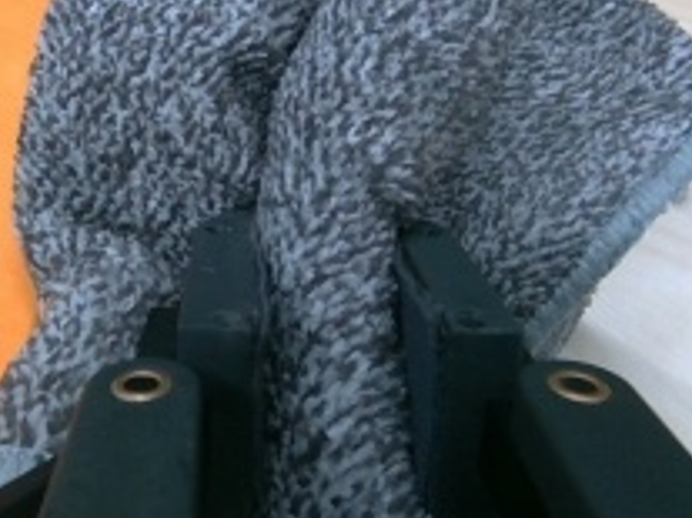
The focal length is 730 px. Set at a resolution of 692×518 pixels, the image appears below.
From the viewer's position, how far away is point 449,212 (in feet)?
0.326

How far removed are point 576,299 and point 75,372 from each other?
6.5 centimetres

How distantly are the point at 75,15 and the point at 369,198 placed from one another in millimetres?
48

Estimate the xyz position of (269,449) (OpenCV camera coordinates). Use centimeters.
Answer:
(-0.9, 2.1, 8.1)

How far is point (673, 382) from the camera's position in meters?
0.178

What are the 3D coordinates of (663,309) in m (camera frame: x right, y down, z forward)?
(0.075, 0.012, 0.185)

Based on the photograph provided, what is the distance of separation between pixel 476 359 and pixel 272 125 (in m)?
0.042

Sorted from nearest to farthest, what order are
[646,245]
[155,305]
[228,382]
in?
[228,382] < [155,305] < [646,245]

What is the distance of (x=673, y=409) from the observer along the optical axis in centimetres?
17.5

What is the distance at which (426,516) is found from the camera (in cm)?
7.8

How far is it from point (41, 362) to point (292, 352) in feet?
0.105

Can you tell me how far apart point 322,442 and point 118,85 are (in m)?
0.053

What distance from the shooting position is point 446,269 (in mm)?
84

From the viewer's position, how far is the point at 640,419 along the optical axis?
0.068m

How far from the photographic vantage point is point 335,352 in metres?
0.083

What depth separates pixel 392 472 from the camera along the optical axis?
79 mm

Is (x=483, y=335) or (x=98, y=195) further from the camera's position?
(x=98, y=195)

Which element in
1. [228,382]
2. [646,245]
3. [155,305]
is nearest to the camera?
[228,382]

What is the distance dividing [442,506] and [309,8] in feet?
0.207

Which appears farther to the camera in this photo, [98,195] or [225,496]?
[98,195]

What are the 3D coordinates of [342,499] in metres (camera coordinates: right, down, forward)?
(-0.001, 0.025, 0.077)

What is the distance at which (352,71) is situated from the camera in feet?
0.295

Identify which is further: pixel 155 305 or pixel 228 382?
pixel 155 305
